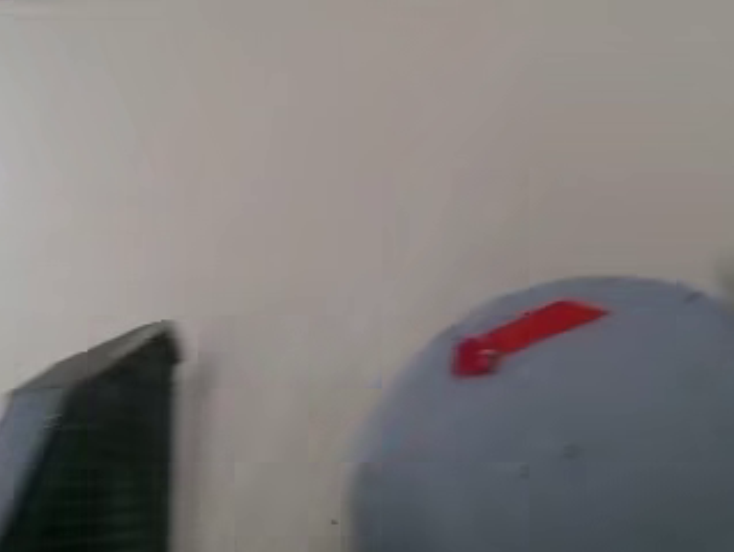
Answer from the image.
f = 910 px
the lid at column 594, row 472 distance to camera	8.2 cm
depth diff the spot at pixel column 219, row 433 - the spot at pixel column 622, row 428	2.4 cm
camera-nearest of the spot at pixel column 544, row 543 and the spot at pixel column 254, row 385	the spot at pixel column 544, row 543
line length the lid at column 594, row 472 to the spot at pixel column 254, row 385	4.6 cm
